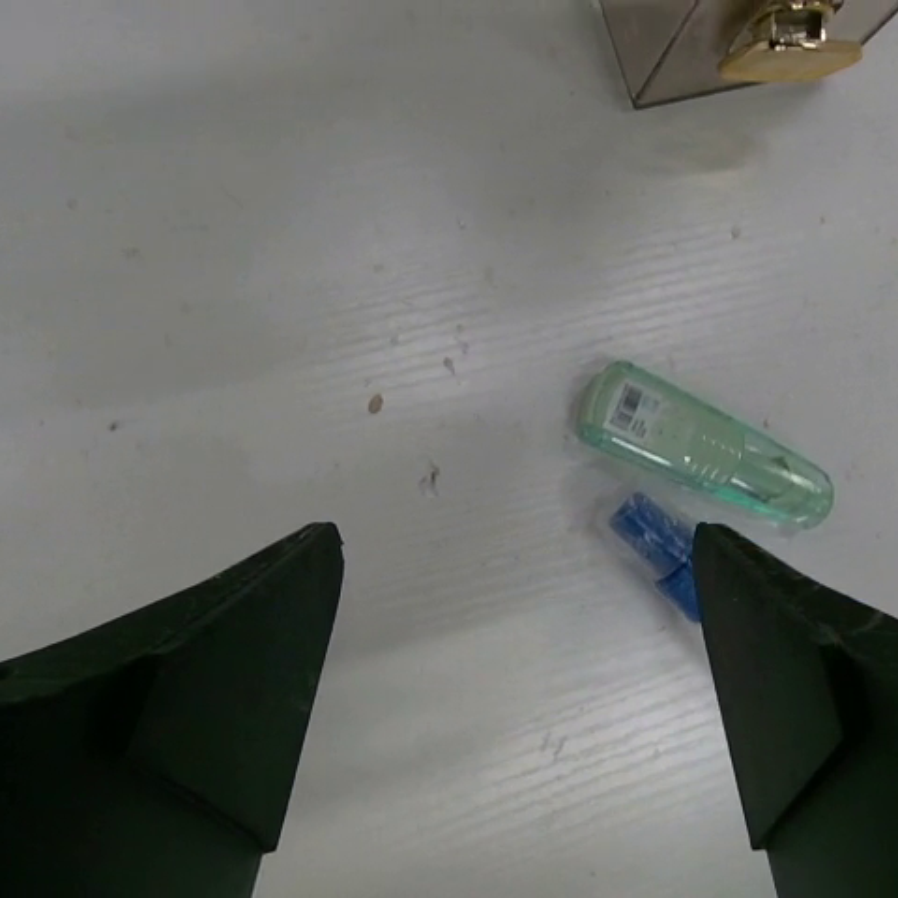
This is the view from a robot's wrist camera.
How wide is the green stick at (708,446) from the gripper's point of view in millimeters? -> 26 millimeters
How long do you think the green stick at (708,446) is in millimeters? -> 88 millimeters
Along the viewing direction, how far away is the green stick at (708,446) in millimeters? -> 219 millimeters
